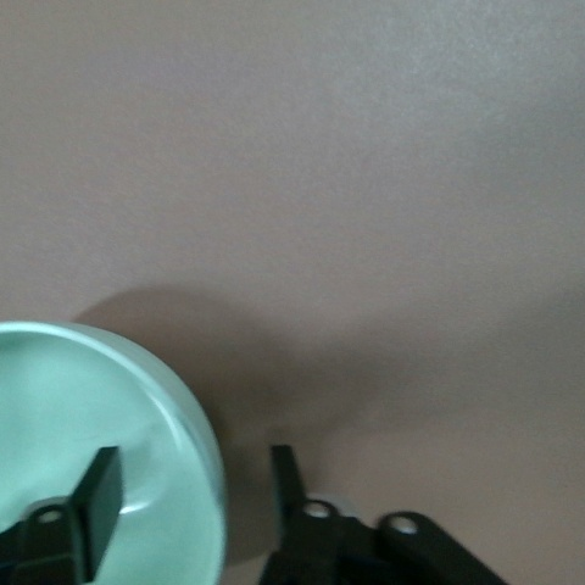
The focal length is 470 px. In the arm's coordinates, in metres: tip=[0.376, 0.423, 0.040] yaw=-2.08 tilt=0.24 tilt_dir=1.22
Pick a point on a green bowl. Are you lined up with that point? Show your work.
Green bowl: pixel (17, 414)
Going straight down, the gripper lands at: (223, 417)
Gap right in the picture ≈ -0.076 m
Gap up in the picture ≈ 0.008 m
Picture right, in the arm's axes = (cos(yaw), sin(yaw)) = (cos(-2.08), sin(-2.08)) = (-0.487, -0.873)
Picture up, in the arm's axes = (-sin(yaw), cos(yaw)) = (0.873, -0.487)
Move = gap right * picture right + gap up * picture up = -0.076 * (-0.487, -0.873) + 0.008 * (0.873, -0.487) = (0.044, 0.062) m
New position = tip + move = (0.376, 0.423) + (0.044, 0.062) = (0.420, 0.485) m
Distance to move = sqrt(0.044^2 + 0.062^2) = 0.076 m
Lined up (within 0.02 m)? 0.076 >= 0.02, so no
